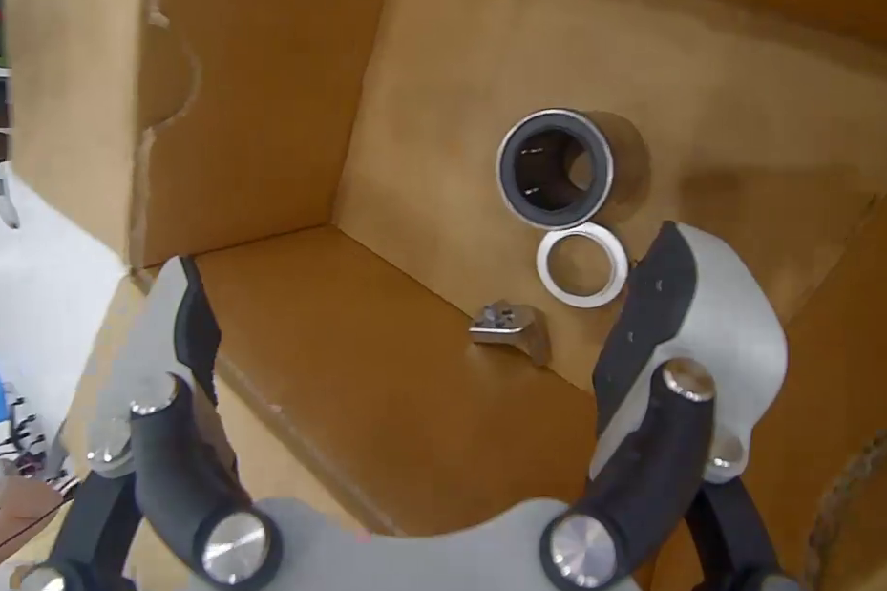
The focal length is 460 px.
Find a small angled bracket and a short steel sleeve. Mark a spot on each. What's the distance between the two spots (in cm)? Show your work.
Small angled bracket: pixel (511, 329), depth ≈ 27.5 cm
Short steel sleeve: pixel (554, 171), depth ≈ 23.3 cm
Difference across the image ≈ 9.0 cm
Depth difference = 27.5 - 23.3 = 4.2 cm
Total distance = sqrt(difference across the image^2 + depth difference^2) = sqrt(9.0^2 + 4.2^2) = 9.9 cm
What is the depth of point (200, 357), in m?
0.10
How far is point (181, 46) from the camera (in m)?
0.22
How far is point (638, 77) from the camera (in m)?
0.23
